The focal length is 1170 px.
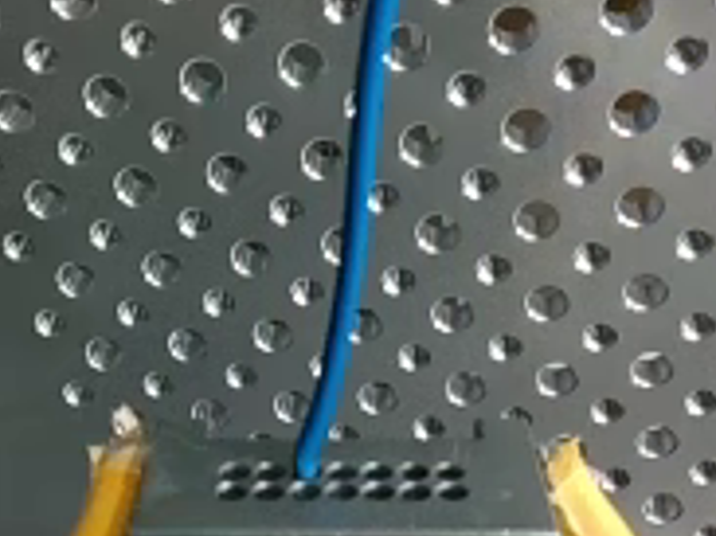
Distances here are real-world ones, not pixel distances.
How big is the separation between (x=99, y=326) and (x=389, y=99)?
8.5cm

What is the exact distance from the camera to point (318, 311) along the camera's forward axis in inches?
10.07

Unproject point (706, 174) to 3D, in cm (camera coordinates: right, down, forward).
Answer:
(6.7, -1.8, 23.2)

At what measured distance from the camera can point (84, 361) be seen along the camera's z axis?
0.880 feet

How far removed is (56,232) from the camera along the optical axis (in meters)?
0.251

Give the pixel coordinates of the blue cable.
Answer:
(365, 158)

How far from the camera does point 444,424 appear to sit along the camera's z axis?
27.0 centimetres

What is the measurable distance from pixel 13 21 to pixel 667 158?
0.422 feet

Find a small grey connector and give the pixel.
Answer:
[346, 514]

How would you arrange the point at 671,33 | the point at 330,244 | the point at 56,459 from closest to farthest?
the point at 671,33, the point at 330,244, the point at 56,459

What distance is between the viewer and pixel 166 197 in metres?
0.245

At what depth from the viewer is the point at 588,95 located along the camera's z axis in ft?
0.743

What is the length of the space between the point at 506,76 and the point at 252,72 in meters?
0.049

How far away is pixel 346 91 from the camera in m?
0.230

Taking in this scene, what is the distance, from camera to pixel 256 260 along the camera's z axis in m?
0.254

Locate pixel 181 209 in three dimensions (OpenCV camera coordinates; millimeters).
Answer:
(-37, -12, 246)

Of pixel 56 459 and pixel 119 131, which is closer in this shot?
pixel 119 131

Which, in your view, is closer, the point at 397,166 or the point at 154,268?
the point at 397,166

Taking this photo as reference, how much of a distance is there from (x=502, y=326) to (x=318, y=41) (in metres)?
0.074
